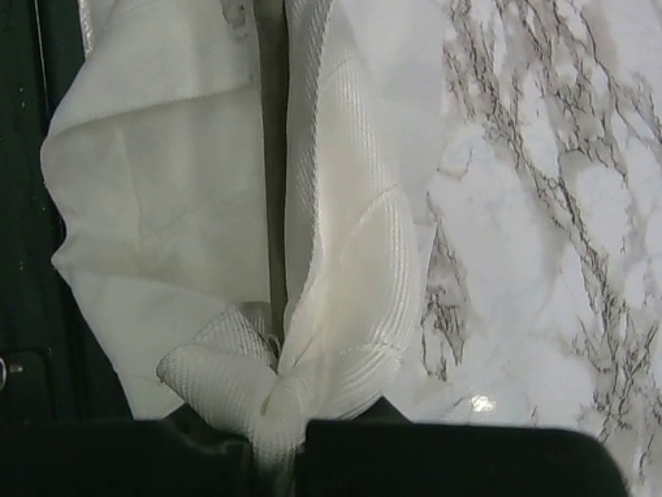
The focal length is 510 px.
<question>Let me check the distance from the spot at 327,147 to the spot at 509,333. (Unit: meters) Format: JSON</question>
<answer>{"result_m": 0.285}</answer>
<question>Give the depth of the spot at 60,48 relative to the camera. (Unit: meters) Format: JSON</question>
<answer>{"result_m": 0.305}</answer>
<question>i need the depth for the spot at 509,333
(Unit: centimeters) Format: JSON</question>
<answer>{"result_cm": 34.7}</answer>
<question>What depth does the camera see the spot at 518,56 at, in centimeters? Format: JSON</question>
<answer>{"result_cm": 36.1}</answer>
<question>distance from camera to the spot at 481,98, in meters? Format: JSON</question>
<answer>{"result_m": 0.354}</answer>
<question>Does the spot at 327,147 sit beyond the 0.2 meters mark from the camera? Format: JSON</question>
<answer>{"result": false}</answer>
